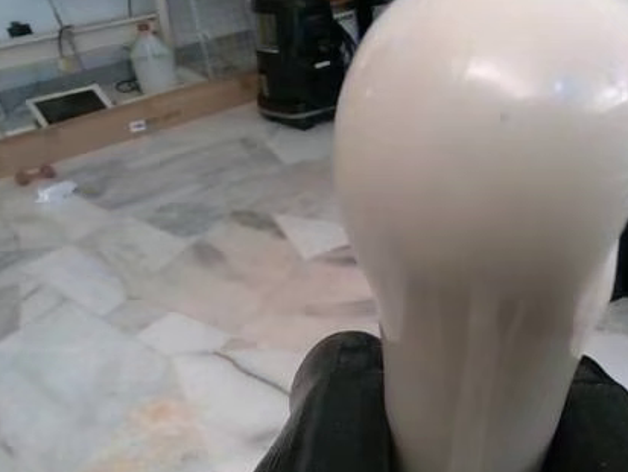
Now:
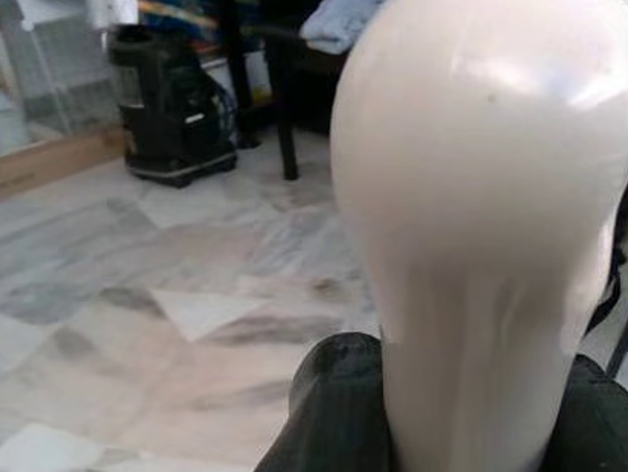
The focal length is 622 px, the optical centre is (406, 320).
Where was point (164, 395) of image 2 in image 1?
[281, 300]
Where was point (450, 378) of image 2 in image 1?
on the gripper
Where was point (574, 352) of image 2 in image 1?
on the gripper
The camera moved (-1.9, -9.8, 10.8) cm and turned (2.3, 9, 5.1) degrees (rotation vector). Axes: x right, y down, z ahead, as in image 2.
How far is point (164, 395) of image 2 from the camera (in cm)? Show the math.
Match in image 1: (281, 300)
Lens distortion: small
Without the rotation = (281, 300) rotated by (-2.3, -9, -5.1) degrees = (175, 341)
Parallax in y = 341 − 395 = -54 px
Pixels from centre = 341 − 320 = 21 px
Depth = (focal length × move down − pixels from centre × move ahead) ÷ parallax = (622 × (-9.8) − 21 × 10.8) ÷ (-54) = (-6095.6 − 226.8) ÷ (-54) = -6322.4 ÷ (-54) = 117.1 cm
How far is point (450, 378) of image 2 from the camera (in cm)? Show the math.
Match in image 1: it moves with the camera, so can't triangulate
Depth ≈ 6.3 cm
